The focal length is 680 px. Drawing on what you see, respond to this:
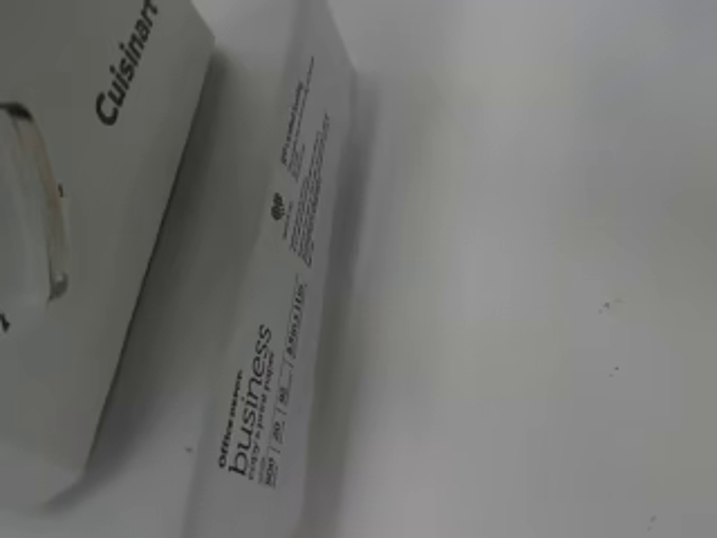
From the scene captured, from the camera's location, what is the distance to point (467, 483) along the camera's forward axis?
193 millimetres

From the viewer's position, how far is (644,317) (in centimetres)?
20.1

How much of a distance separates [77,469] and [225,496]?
0.112 feet

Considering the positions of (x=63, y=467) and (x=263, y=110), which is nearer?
(x=63, y=467)

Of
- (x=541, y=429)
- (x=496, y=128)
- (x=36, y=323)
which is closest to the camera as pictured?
(x=36, y=323)

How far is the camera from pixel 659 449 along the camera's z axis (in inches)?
7.18

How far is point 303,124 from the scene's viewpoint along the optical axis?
8.76 inches

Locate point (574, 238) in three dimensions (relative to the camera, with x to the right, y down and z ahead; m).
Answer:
(0.068, -0.010, 0.219)

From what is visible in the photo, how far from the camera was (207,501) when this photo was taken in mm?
158

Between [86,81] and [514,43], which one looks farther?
[514,43]

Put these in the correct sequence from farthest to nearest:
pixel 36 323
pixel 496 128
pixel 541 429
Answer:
pixel 496 128
pixel 541 429
pixel 36 323

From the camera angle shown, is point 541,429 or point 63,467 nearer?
point 63,467

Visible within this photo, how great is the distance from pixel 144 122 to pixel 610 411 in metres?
0.149

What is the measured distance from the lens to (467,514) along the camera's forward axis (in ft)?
0.618

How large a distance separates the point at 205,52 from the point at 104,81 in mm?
51

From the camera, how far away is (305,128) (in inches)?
8.83

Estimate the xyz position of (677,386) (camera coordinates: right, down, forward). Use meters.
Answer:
(0.087, 0.032, 0.189)

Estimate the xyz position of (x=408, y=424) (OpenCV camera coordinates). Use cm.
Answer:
(1.4, 4.7, 20.6)

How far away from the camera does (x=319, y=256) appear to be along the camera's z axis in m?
0.229

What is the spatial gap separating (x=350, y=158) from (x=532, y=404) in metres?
0.118

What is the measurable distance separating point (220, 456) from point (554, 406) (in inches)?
3.72

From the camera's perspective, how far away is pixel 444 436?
201 millimetres
